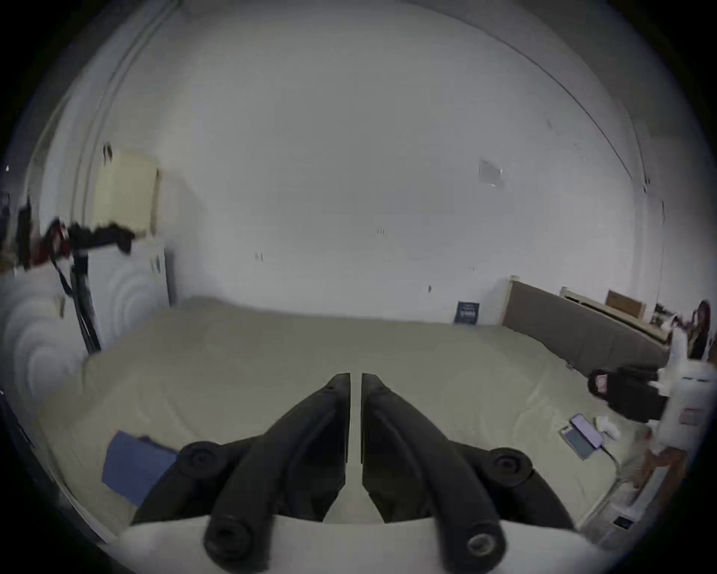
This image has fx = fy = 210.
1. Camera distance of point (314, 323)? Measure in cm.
96.5cm
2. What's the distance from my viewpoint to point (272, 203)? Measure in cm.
99.8cm
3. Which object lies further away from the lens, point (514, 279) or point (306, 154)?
point (514, 279)
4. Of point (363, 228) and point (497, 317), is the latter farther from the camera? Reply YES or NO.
YES
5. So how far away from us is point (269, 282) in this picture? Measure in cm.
109.1cm
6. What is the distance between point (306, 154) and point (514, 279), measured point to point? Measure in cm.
146.9cm
